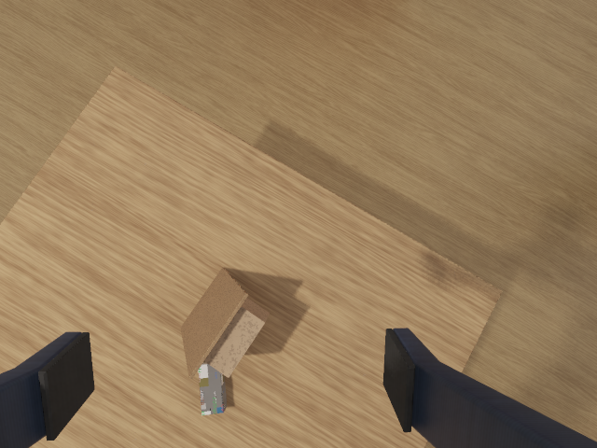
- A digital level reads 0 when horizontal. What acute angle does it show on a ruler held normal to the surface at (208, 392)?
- 90 deg
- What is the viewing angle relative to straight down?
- 8 deg
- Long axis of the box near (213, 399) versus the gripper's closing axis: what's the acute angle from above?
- 84 deg
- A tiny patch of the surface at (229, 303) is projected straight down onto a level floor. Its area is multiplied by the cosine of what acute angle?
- 68 deg
